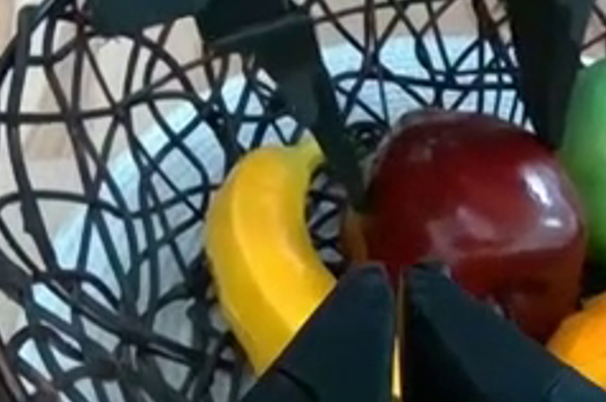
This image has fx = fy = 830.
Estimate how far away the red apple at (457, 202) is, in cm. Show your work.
Actual span ≈ 7.3 cm
Edges: (371, 164), (583, 258)
Apparent span = √((583 - 371)² + (258 - 164)²) = 232 px
Depth = focal length · actual span / apparent span = 830 · 7.3 / 232 = 26.1 cm
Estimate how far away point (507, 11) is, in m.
0.268
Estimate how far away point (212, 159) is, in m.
0.365
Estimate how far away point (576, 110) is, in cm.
29.6
